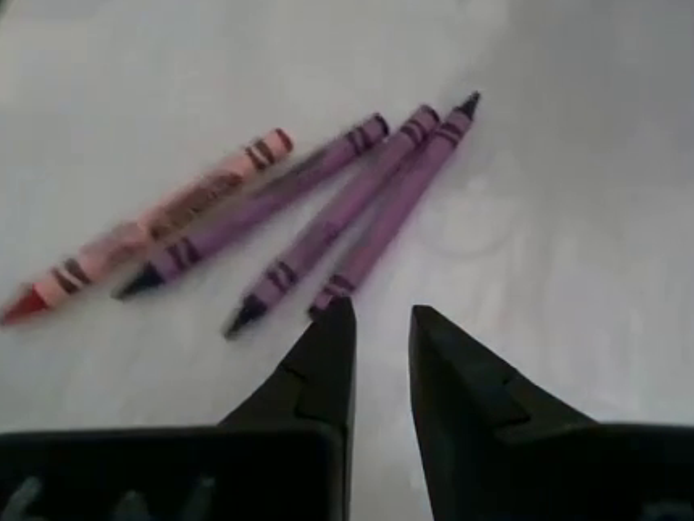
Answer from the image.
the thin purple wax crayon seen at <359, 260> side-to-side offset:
left: 0.002 metres
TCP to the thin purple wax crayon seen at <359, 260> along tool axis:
0.054 metres
